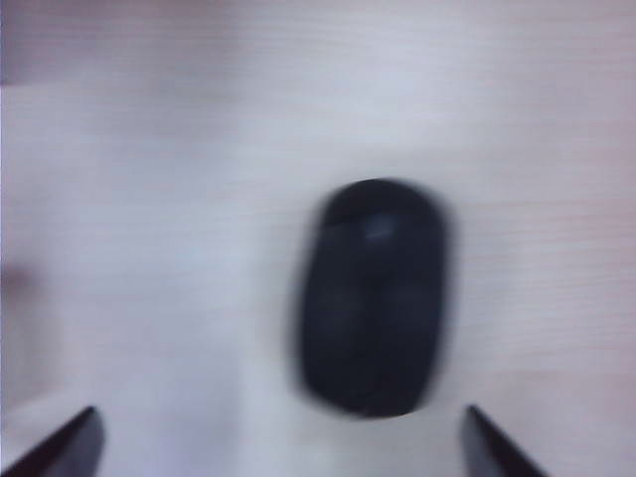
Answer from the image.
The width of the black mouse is 2in.
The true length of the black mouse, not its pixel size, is 4in.
